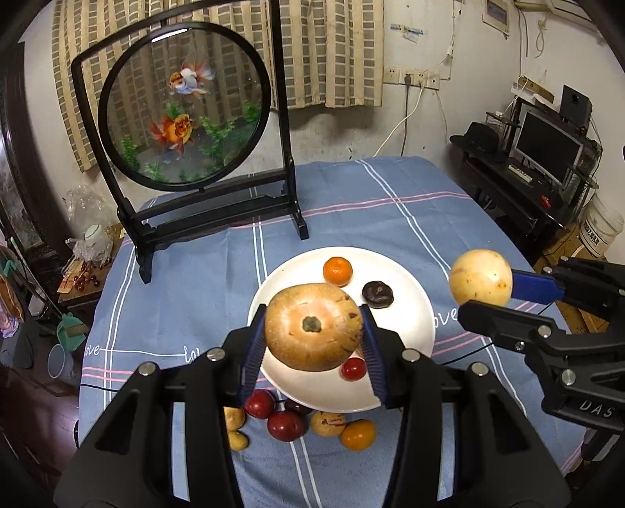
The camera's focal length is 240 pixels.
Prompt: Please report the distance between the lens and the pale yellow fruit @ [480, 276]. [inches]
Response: 3.7 inches

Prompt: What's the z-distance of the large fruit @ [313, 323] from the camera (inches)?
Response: 3.8 inches

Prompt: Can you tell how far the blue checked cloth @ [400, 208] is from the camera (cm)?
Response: 48.5 centimetres

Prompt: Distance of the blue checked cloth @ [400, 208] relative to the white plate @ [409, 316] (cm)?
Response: 25.1 centimetres

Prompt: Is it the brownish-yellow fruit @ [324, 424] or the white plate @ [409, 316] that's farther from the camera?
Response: the white plate

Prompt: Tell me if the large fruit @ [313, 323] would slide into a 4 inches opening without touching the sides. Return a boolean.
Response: true

